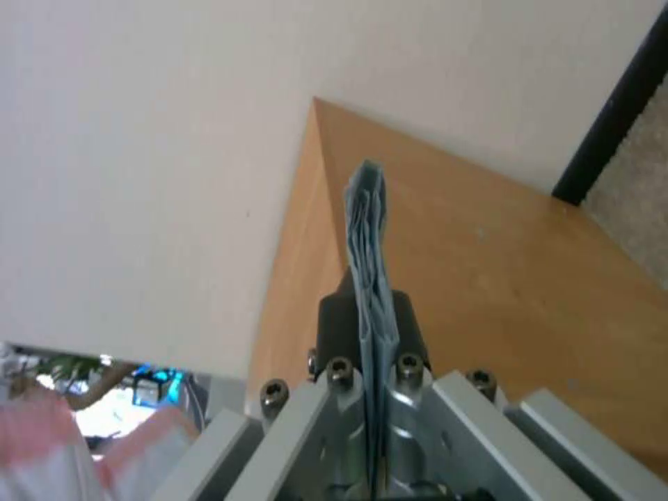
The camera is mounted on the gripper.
1. Is the spot at pixel 240,330 located more distant from the camera compared to the spot at pixel 280,290? Format: JSON
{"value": true}
2. What's the depth to the spot at pixel 266,40 in centimetres? Format: JSON
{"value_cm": 40.0}
3. What's the depth of the spot at pixel 147,321 in this frame in centimetres? Format: JSON
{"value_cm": 55.2}
4. Camera distance of the spot at pixel 545,363 in centimetres? Format: JSON
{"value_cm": 23.5}
5. Determine whether the spot at pixel 277,111 is positioned at a distance of less than 90 cm from the camera. Format: JSON
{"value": true}
